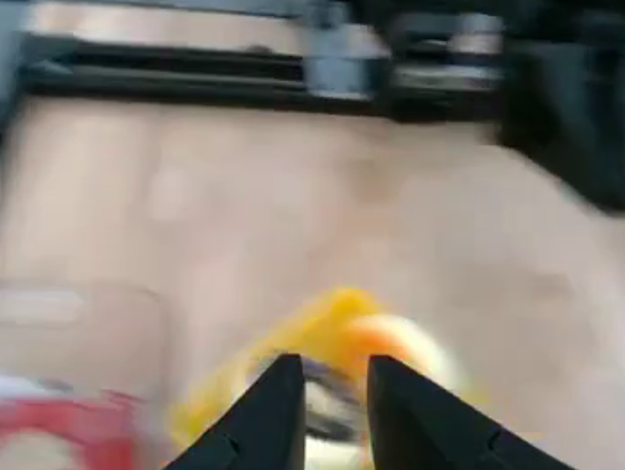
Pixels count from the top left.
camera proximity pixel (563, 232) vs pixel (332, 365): pixel (332, 365)
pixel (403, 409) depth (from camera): 8.2cm
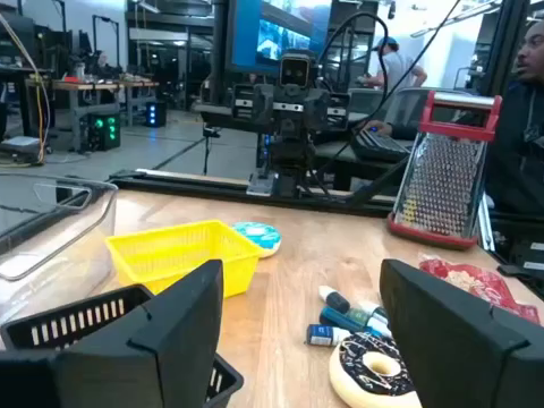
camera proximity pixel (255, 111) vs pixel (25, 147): pixel (255, 111)
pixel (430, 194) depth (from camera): 63.9cm
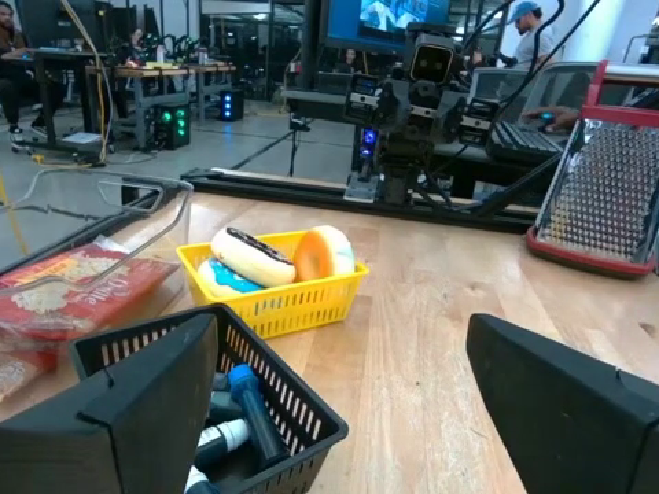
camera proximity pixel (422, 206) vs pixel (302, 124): pixel (422, 206)
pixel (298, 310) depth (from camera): 38.9cm
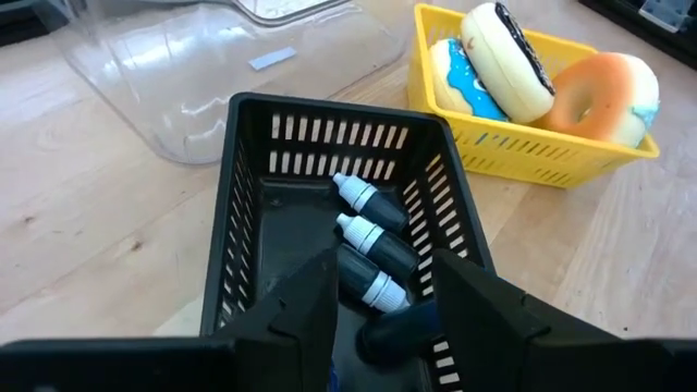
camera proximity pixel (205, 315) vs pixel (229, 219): pixel (205, 315)
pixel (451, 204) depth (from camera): 17.7cm
